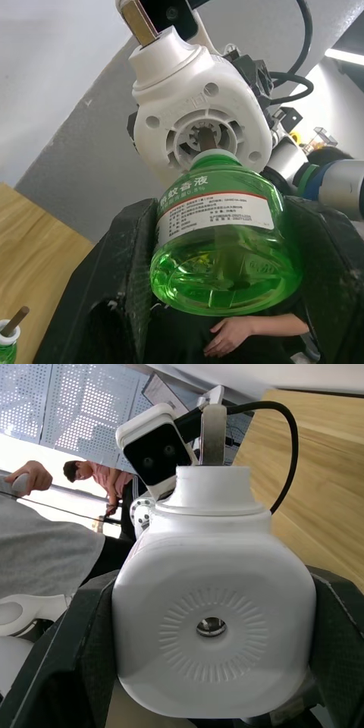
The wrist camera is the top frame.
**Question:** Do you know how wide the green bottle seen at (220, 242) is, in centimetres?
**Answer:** 3.4 centimetres

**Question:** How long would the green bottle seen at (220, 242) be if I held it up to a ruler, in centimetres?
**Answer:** 5.3 centimetres

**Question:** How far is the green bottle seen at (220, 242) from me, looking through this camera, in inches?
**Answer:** 2.9 inches

